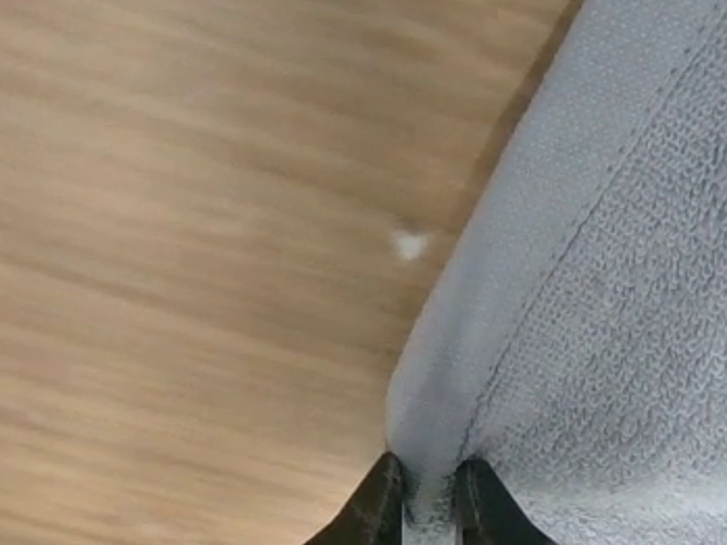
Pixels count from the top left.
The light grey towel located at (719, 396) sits 5 cm from the gripper's fingertips.
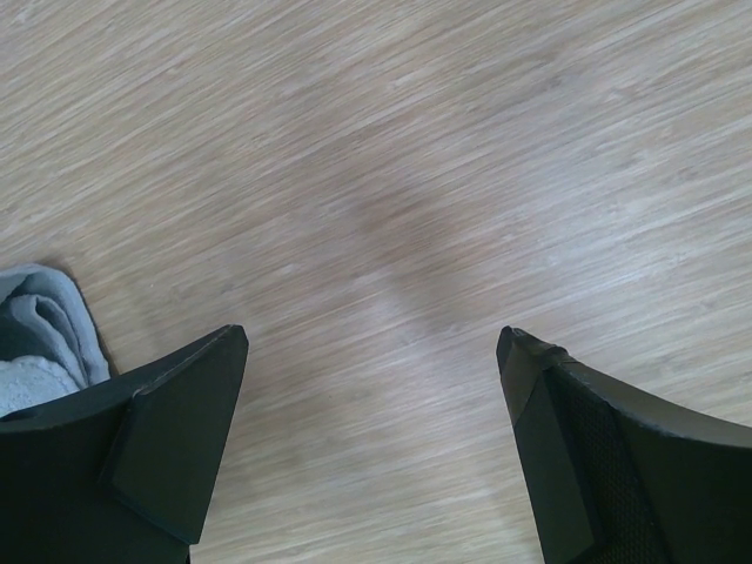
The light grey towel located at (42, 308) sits 25 cm from the gripper's fingertips.
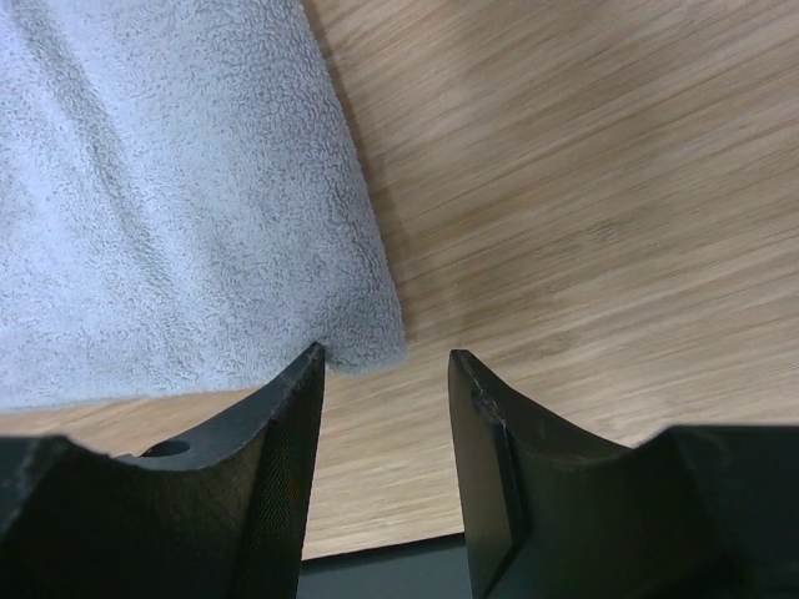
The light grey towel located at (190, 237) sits 7 cm from the gripper's fingertips.
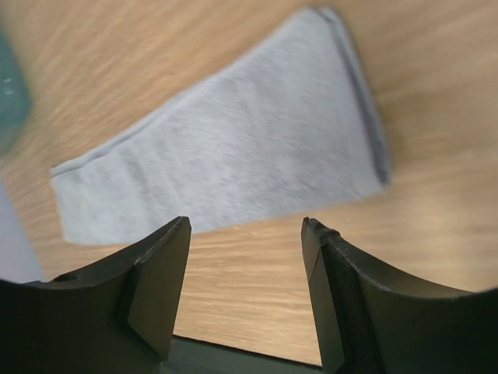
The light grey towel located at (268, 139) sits 11 cm from the gripper's fingertips.
